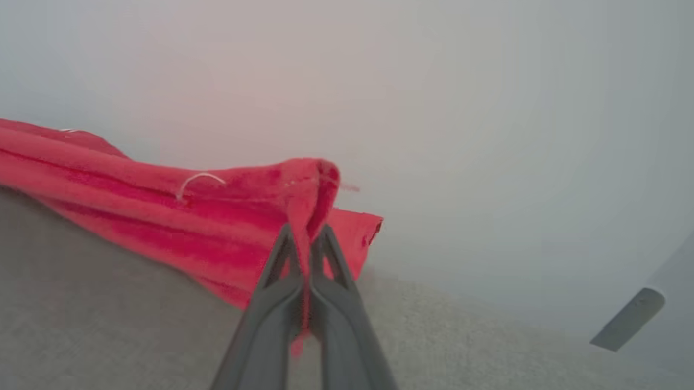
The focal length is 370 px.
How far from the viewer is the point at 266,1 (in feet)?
1.067

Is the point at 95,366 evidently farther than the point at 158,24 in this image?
No

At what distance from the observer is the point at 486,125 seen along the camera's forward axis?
361 mm

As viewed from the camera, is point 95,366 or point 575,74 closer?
point 95,366

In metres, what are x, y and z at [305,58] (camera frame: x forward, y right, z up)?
(0.349, -0.040, 0.134)

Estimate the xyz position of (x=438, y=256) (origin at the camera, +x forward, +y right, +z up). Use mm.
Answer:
(456, 107, -72)

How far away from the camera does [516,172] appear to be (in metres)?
0.383

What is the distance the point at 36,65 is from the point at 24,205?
0.249 metres

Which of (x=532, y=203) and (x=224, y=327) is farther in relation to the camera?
(x=532, y=203)

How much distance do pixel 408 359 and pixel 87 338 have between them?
0.627 ft

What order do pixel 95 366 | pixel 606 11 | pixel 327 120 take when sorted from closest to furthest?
1. pixel 95 366
2. pixel 606 11
3. pixel 327 120

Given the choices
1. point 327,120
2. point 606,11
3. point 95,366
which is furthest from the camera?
point 327,120

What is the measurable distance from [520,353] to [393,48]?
0.259 m

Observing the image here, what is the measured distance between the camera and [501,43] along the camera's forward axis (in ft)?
1.050

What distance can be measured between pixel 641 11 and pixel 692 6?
0.036 m

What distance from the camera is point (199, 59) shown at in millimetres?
365

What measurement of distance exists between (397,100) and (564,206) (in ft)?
0.664

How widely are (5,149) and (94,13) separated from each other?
0.738ft

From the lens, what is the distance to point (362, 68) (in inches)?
13.64

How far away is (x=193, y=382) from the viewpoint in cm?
19.3

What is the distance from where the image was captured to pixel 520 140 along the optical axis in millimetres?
364

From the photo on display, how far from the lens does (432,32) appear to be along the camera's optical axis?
32.2 cm

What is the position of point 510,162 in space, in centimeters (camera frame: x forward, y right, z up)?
(37.9, 15.9, 3.2)
